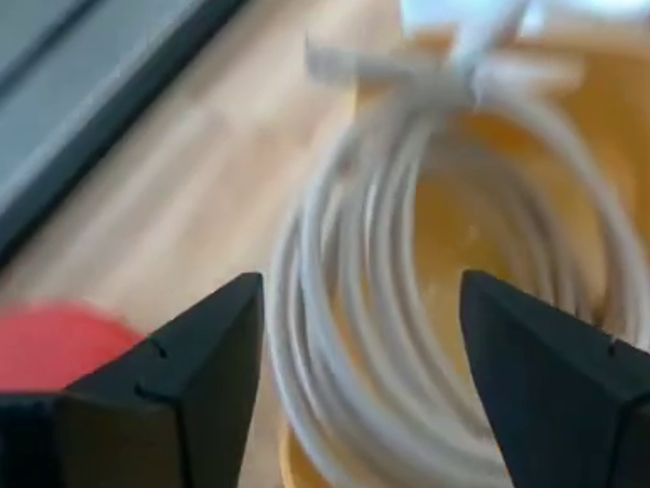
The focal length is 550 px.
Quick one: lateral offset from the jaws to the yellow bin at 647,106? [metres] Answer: 0.13 metres right, more or less.
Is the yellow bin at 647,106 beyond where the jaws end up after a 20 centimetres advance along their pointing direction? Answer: No
